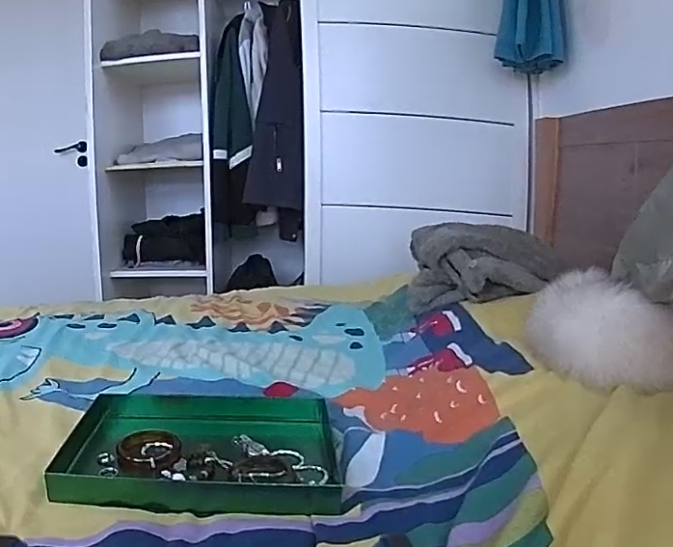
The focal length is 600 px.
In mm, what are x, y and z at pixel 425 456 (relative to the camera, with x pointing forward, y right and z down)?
(627, 103, 196)

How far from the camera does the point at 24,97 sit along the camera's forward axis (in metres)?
2.34

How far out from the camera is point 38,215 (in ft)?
7.95

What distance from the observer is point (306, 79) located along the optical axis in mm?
1824

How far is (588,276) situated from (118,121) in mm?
1815

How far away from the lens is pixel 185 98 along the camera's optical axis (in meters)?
2.35

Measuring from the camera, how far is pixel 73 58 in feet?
7.60

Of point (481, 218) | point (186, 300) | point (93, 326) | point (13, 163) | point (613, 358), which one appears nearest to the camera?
point (613, 358)

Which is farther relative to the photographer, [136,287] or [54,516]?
[136,287]

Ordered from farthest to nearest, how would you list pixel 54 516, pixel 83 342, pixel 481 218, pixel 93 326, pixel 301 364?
pixel 481 218
pixel 93 326
pixel 83 342
pixel 301 364
pixel 54 516

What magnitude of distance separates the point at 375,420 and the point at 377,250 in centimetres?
121.6

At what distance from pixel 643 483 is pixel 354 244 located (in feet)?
5.07

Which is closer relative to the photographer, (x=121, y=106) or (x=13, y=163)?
(x=121, y=106)

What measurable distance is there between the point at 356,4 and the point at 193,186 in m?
1.02

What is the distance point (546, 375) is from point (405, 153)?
129.1 cm

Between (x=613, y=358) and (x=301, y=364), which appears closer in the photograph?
(x=613, y=358)

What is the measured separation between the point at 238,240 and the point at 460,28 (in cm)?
110.8

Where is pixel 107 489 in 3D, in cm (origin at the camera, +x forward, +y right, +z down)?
(51.9, -22.1, 21.0)

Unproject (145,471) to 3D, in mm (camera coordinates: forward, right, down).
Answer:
(595, -206, 215)

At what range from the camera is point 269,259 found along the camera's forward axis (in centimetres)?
221.5

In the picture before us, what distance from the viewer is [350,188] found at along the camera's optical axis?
6.179 ft

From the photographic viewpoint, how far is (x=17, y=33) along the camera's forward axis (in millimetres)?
2287

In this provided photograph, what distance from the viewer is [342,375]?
0.91m
